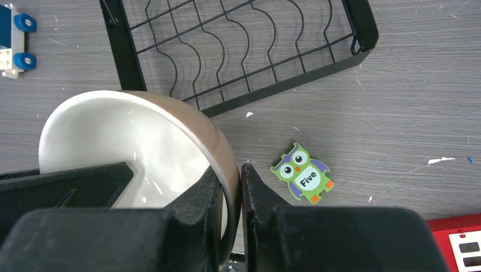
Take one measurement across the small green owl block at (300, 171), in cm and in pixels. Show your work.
Actual size ≈ 6.3 cm
Opposite edges: (282, 154), (321, 191)
Apparent size = √((321 - 282)² + (191 - 154)²) = 54 px
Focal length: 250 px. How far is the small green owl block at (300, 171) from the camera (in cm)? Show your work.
Distance from the camera = focal length · actual size / apparent size = 250 · 6.3 / 54 = 29.2 cm
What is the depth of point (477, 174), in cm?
27.5
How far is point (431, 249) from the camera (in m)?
0.031
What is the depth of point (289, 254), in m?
0.032
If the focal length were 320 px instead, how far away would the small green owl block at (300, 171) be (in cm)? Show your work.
Distance from the camera = focal length · actual size / apparent size = 320 · 6.3 / 54 = 37.3 cm
